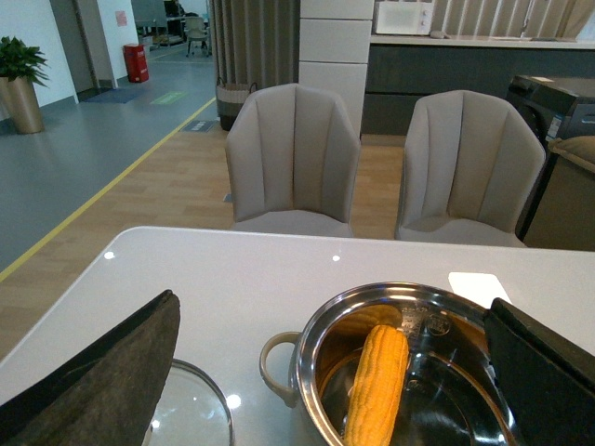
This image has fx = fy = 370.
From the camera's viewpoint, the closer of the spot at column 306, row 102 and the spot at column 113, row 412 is the spot at column 113, row 412.
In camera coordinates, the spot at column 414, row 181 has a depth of 1.33 meters.
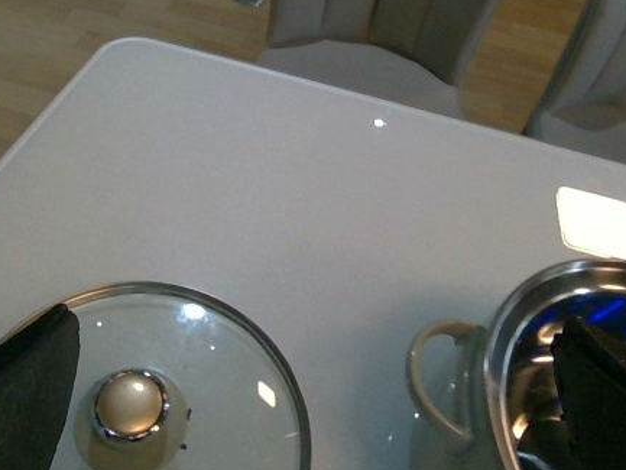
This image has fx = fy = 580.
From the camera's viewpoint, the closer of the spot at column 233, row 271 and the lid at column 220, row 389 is the lid at column 220, row 389.
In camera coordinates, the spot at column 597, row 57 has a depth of 1.24 meters.
